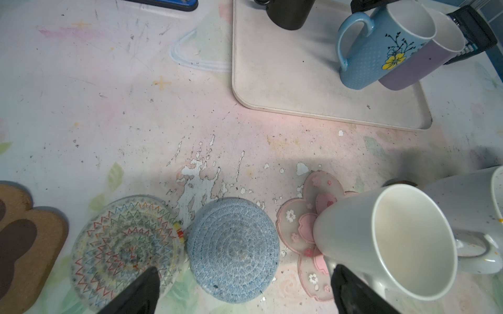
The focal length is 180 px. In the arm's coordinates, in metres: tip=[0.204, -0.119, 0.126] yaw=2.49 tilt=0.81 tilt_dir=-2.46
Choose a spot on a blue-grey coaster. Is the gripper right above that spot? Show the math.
Blue-grey coaster: pixel (234, 250)
Where the gripper would land: (219, 250)
Error right in the image ≈ 0.016 m
Error up in the image ≈ 0.000 m
Image right, in the arm's axes = (cos(yaw), sin(yaw)) = (cos(2.49), sin(2.49)) = (-0.795, 0.606)
Image up, in the arm's axes = (-sin(yaw), cos(yaw)) = (-0.606, -0.795)
Move = error right × image right + error up × image up = 0.016 × (-0.795, 0.606) + 0.000 × (-0.606, -0.795) = (-0.013, 0.010) m
New position = tip + move = (0.204, -0.119) + (-0.013, 0.010) = (0.191, -0.109) m
Length of the move = √((-0.013)² + 0.010²) = 0.016 m
Lined up (within 0.02 m)? 0.016 < 0.02, so yes
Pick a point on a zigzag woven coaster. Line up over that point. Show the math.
Zigzag woven coaster: pixel (125, 245)
Where the gripper would land: (219, 250)
Error right in the image ≈ -0.098 m
Error up in the image ≈ 0.008 m
Image right, in the arm's axes = (cos(yaw), sin(yaw)) = (cos(2.49), sin(2.49)) = (-0.795, 0.606)
Image up, in the arm's axes = (-sin(yaw), cos(yaw)) = (-0.606, -0.795)
Move = error right × image right + error up × image up = -0.098 × (-0.795, 0.606) + 0.008 × (-0.606, -0.795) = (0.073, -0.066) m
New position = tip + move = (0.204, -0.119) + (0.073, -0.066) = (0.277, -0.185) m
Length of the move = √(0.073² + (-0.066)²) = 0.098 m
Lined up before moving (within 0.02 m)? 0.098 ≥ 0.02, so no
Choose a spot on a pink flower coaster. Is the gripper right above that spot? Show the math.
Pink flower coaster: pixel (299, 225)
Where the gripper would land: (219, 250)
Error right in the image ≈ 0.105 m
Error up in the image ≈ 0.024 m
Image right, in the arm's axes = (cos(yaw), sin(yaw)) = (cos(2.49), sin(2.49)) = (-0.795, 0.606)
Image up, in the arm's axes = (-sin(yaw), cos(yaw)) = (-0.606, -0.795)
Move = error right × image right + error up × image up = 0.105 × (-0.795, 0.606) + 0.024 × (-0.606, -0.795) = (-0.098, 0.045) m
New position = tip + move = (0.204, -0.119) + (-0.098, 0.045) = (0.106, -0.074) m
Length of the move = √((-0.098)² + 0.045²) = 0.108 m
Lined up (within 0.02 m)? 0.108 ≥ 0.02, so no
